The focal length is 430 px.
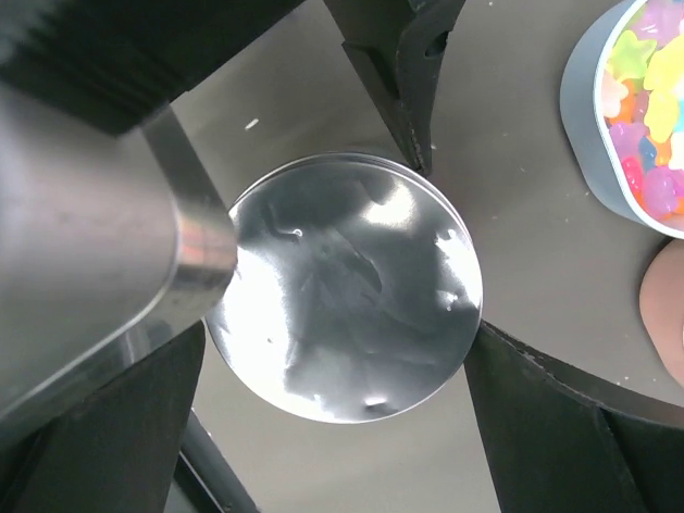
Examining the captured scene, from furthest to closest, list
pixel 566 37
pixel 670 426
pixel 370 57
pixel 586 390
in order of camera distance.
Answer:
pixel 566 37 > pixel 370 57 > pixel 586 390 > pixel 670 426

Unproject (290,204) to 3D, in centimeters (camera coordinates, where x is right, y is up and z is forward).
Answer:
(-1.4, 1.4, 11.5)

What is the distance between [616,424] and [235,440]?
9.73 inches

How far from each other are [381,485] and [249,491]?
3.42 inches

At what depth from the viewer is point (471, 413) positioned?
24.9 cm

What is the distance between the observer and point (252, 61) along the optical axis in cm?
20.2

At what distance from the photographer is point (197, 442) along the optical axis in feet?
0.949

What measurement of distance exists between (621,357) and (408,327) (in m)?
0.177

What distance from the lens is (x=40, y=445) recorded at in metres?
0.068

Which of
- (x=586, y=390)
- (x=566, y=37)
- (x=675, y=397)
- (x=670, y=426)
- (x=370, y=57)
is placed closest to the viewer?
(x=670, y=426)

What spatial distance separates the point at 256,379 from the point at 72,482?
0.186ft

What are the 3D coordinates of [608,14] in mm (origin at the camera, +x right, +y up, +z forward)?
(105, 95, 166)

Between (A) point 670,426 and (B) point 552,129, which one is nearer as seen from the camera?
(A) point 670,426

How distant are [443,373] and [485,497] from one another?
7.61 inches

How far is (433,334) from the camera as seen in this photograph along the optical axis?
0.122 meters

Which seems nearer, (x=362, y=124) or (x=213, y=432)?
(x=362, y=124)

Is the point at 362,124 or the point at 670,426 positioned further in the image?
the point at 362,124

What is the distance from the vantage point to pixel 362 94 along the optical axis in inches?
7.95

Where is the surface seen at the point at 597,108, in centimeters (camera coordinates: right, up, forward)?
(9.5, 5.5, 15.7)

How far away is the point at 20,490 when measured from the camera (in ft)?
0.210

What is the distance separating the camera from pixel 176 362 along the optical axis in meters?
0.123

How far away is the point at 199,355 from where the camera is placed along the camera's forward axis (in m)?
0.140

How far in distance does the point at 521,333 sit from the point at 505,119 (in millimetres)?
113
